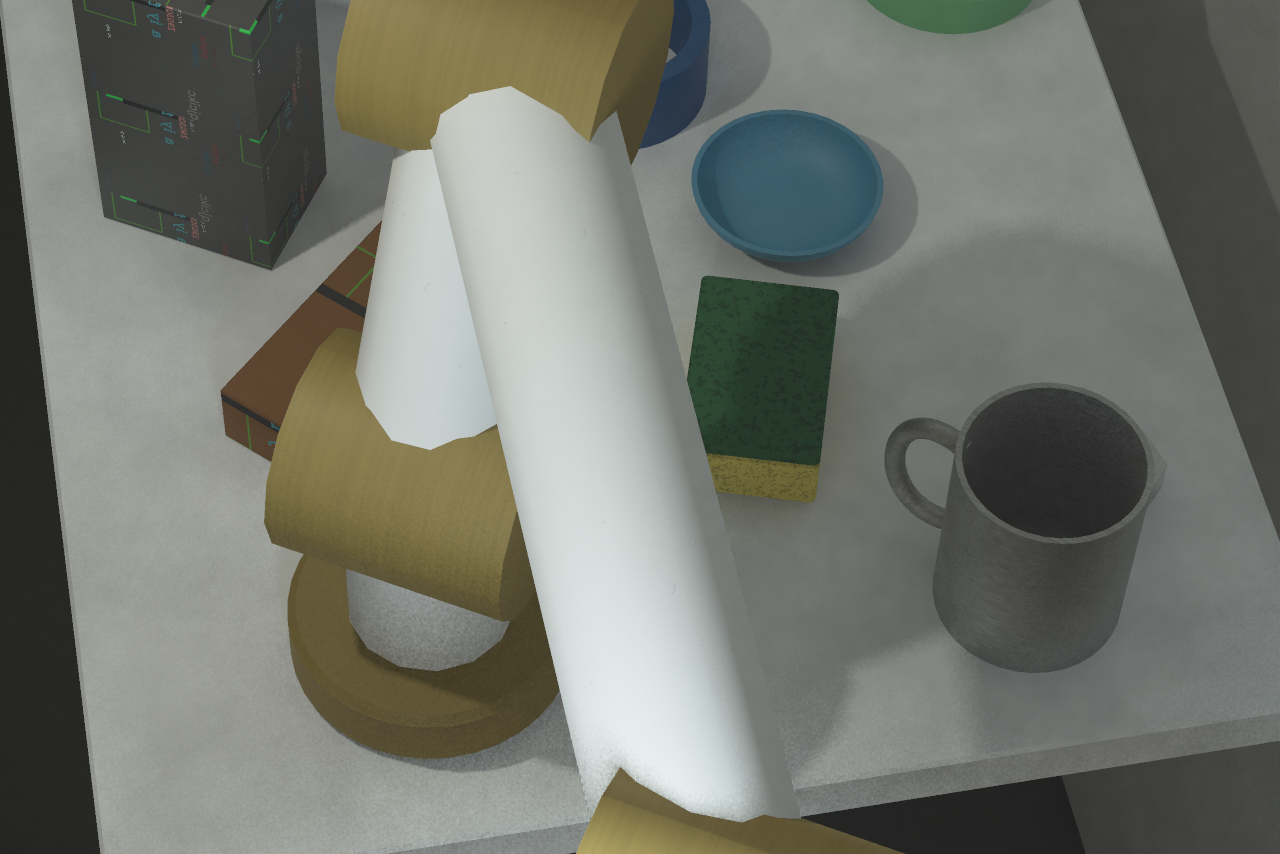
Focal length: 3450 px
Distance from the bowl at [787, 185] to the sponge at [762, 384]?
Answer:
In the real scene, the sponge at [762, 384] and the bowl at [787, 185] are separated by 0.16m, point to point.
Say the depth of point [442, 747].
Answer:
The picture puts point [442, 747] at a depth of 1.56m.
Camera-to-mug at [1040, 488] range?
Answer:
The range from the camera to the mug at [1040, 488] is 1.64m.
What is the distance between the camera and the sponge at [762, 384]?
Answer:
Along the camera's viewing axis, the sponge at [762, 384] is 1.66m out.
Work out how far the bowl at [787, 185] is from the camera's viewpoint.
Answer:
The camera is separated from the bowl at [787, 185] by 1.78m.
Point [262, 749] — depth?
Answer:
From the lens, point [262, 749] is about 1.57m away.
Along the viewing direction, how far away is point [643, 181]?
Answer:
The camera is separated from point [643, 181] by 1.78m.
